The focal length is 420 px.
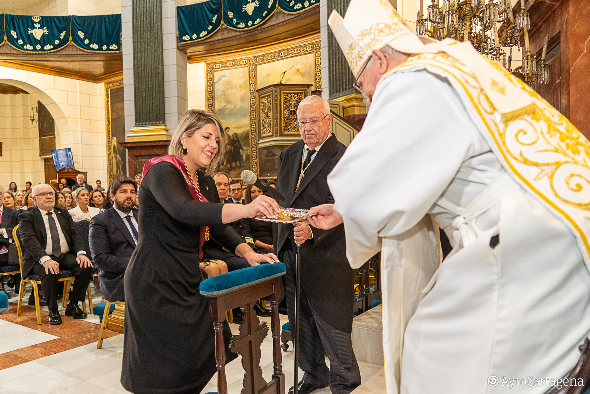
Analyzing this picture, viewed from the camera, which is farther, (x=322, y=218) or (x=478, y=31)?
(x=478, y=31)

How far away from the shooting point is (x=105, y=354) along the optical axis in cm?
364

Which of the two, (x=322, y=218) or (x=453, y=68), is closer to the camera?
(x=453, y=68)

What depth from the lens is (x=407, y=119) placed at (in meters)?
1.04

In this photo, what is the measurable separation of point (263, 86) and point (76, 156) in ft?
22.7

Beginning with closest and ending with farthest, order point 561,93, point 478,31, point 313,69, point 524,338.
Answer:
point 524,338, point 561,93, point 478,31, point 313,69

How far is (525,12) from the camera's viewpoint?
386 centimetres

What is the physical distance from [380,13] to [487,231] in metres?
0.75

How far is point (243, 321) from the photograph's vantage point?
6.70 feet

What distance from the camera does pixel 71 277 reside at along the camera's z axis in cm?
495

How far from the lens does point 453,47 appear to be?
117 centimetres

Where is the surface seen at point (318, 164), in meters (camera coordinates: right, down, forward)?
(0.15, -0.20, 2.61)

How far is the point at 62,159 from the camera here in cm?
1305

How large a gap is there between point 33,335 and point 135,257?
10.3 ft

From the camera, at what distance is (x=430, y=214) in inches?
52.9

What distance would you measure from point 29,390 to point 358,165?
10.2 ft

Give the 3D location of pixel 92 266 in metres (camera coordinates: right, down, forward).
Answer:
(-2.45, 0.84, 5.08)

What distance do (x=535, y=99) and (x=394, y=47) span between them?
424mm

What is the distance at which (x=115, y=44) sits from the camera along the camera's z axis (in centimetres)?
1162

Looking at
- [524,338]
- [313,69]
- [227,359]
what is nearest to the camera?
[524,338]

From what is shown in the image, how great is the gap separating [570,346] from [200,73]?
41.0 ft

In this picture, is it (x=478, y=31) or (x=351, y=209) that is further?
(x=478, y=31)

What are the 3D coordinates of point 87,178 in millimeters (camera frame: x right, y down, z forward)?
(-6898, -613, 13945)
